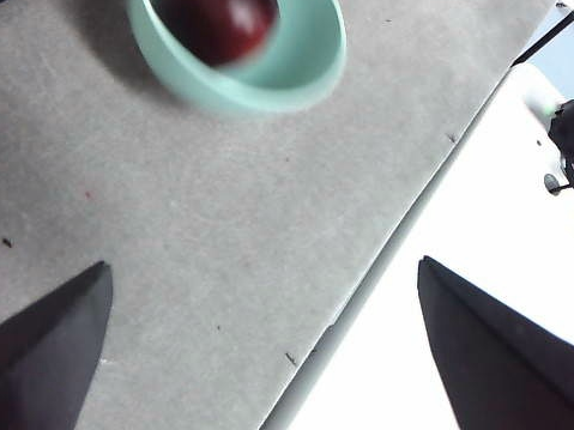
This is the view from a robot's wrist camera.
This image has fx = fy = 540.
**left/right + up/down from the gripper's centerline to the plum near [217, 8]**
27 mm to the left / 37 mm up

**Should you shift left or right to be lined up with the bowl near [295, 72]?**
right

